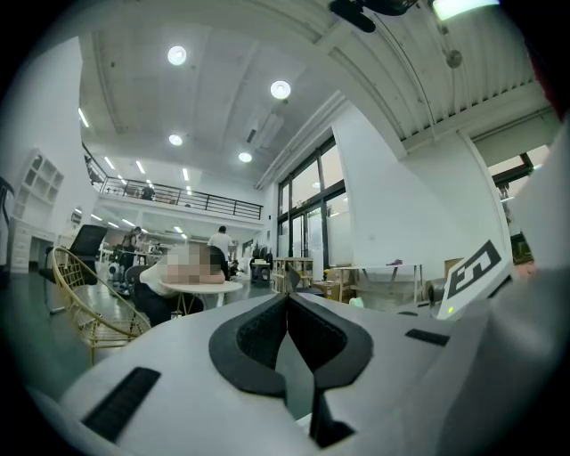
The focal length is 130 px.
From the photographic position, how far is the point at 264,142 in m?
4.30

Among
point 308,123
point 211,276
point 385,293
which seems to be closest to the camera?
point 211,276

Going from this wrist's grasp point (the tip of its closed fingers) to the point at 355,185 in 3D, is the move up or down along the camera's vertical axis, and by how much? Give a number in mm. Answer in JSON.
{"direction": "up", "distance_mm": 872}

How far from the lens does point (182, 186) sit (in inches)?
183.11

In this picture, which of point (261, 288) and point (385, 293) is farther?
point (261, 288)

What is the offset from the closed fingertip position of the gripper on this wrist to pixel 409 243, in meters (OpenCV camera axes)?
(1.739, 0.173, 1.399)

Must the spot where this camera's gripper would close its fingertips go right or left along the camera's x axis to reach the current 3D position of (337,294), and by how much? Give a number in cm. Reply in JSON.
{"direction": "right", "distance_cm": 71.3}

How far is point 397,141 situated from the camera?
1.33 m

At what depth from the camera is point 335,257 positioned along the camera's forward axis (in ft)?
9.84

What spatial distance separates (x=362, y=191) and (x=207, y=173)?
19.336 ft

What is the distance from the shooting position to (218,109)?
10.490 ft

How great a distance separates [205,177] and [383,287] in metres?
6.84

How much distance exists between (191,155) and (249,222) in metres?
3.90

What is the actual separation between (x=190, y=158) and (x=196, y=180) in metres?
1.03

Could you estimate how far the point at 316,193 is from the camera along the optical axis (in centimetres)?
384.1

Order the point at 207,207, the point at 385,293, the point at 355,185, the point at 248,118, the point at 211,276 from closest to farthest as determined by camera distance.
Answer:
1. the point at 211,276
2. the point at 385,293
3. the point at 355,185
4. the point at 248,118
5. the point at 207,207

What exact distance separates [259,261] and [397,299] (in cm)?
382.9

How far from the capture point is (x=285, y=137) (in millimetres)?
4391

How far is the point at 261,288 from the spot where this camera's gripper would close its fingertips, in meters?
4.04

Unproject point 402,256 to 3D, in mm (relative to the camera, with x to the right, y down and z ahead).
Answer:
(1674, 424, 1566)

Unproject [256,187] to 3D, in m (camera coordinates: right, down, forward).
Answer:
(-1.400, -1.931, 6.211)

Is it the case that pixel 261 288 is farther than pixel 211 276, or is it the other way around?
pixel 261 288

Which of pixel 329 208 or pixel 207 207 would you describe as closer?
pixel 329 208

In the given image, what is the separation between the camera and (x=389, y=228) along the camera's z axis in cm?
178.2

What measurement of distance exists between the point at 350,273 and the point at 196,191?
19.767 ft

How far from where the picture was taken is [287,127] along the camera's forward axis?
4.01m

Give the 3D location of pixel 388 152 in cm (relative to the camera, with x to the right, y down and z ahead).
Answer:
(177.8, -130.2, 181.7)
